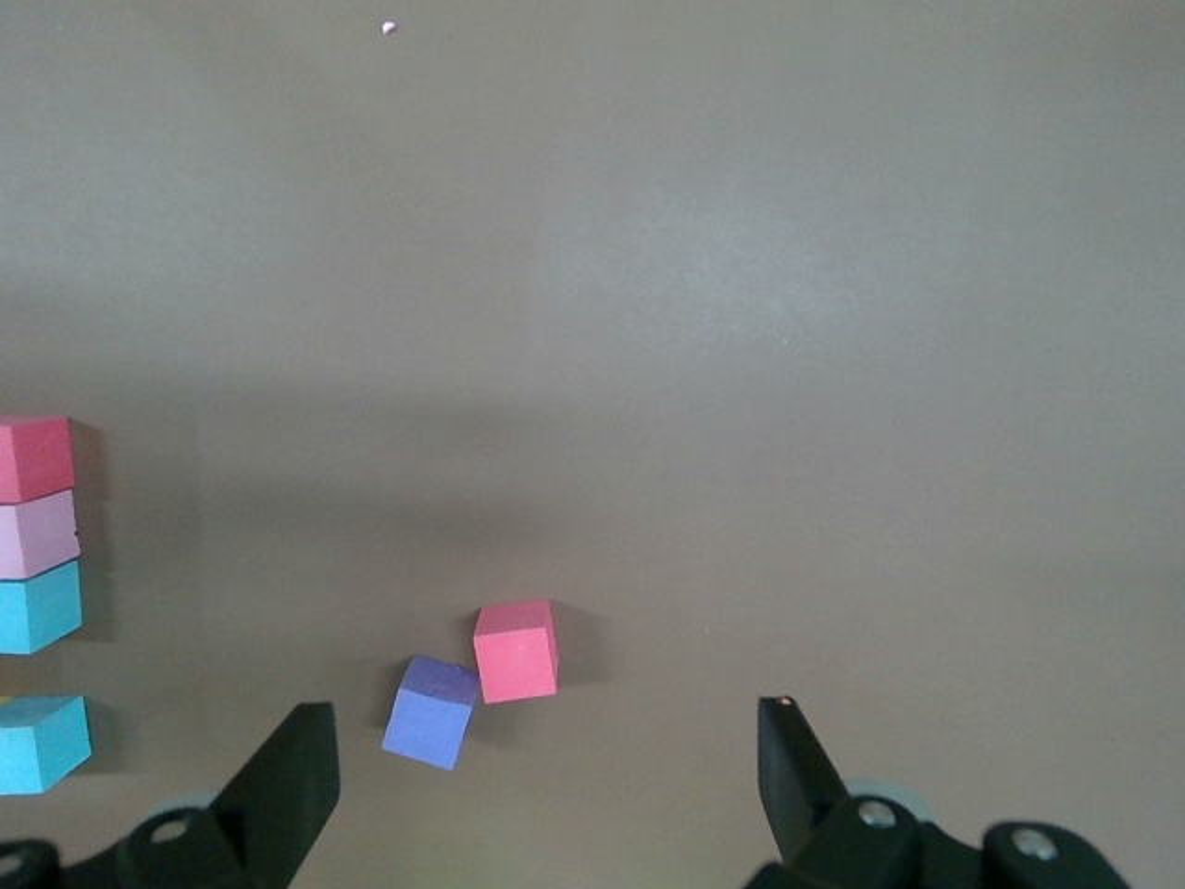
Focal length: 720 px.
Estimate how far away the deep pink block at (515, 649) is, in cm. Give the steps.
Actual span ≈ 7.6 cm
Opposite edges: (509, 604), (522, 696)
Span in pixels = √((522 − 509)² + (696 − 604)²) = 93 px
Depth = focal length × actual span ÷ span in pixels = 720 × 7.6 ÷ 93 = 58.8 cm
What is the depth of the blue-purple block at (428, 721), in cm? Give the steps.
Actual span ≈ 7.9 cm
Opposite edges: (417, 758), (447, 663)
Span in pixels = √((447 − 417)² + (758 − 663)²) = 100 px
Depth = focal length × actual span ÷ span in pixels = 720 × 7.9 ÷ 100 = 56.9 cm
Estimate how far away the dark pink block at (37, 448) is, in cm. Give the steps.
Actual span ≈ 6.4 cm
Opposite edges: (37, 417), (37, 497)
Span in pixels = 497 − 417 = 80 px
Depth = focal length × actual span ÷ span in pixels = 720 × 6.4 ÷ 80 = 57.6 cm
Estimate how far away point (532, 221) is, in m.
0.572
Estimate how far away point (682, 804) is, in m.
0.659
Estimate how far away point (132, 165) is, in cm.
56.7
